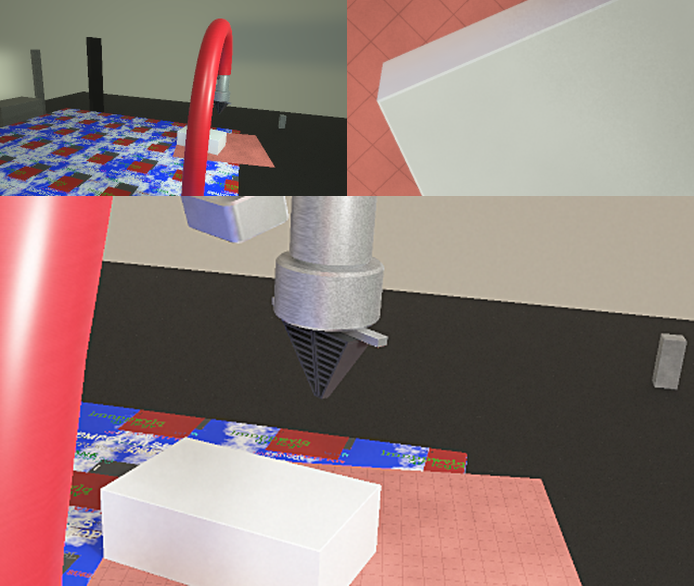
Q1. The surface at 449,62 and the surface at 353,55: which is further from the camera?
A1. the surface at 353,55

Q2. Does the surface at 384,165 appear deeper in the image than the surface at 597,144?
A2. yes

Q3. Guess how far the box at pixel 650,112 is from the lens. In mm, please.
A3. 247mm

Q4. What distance separates the surface at 655,130 from the camera? In mm, please.
A4. 249mm

Q5. Give the depth of the surface at 627,27 relative to the camera. In mm, please.
A5. 238mm

